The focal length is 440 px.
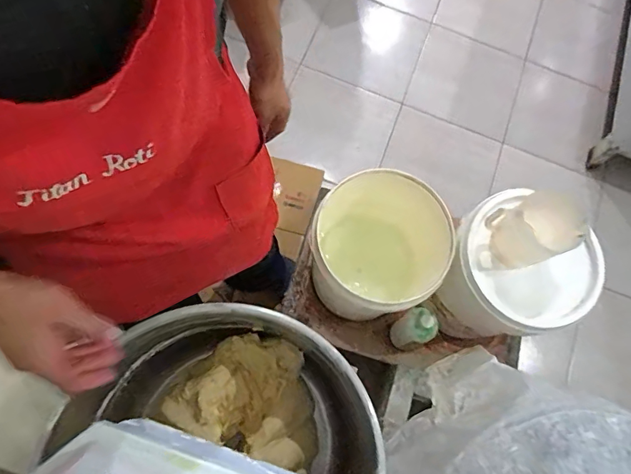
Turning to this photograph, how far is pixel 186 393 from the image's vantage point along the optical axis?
0.71 metres

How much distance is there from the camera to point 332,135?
163.0 centimetres

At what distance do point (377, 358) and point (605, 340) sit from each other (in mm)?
971

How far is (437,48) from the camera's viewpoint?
1.79m

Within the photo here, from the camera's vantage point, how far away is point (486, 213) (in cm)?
93.5

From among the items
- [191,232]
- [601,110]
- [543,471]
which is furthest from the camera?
[601,110]

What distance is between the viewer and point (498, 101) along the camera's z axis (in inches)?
67.23

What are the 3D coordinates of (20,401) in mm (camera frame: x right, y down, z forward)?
(-640, 359, 977)

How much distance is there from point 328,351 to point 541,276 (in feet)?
1.89

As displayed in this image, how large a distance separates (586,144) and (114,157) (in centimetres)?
191.1

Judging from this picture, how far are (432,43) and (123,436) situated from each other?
180.8 cm

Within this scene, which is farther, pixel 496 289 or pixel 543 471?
pixel 496 289

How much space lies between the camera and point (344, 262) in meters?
1.22

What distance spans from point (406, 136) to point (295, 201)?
47.6 cm

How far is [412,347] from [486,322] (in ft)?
0.94

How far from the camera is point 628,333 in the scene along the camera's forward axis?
60.78 inches

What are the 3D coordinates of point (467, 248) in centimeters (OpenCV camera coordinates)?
(32.2, 2.5, 92.7)

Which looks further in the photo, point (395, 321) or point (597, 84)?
point (597, 84)

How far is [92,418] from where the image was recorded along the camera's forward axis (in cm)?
64.9

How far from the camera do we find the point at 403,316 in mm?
1216

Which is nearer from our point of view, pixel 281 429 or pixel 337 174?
pixel 281 429

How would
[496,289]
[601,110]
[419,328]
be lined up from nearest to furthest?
[496,289], [419,328], [601,110]

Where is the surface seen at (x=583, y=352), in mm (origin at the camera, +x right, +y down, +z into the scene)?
(986, 426, 1572)
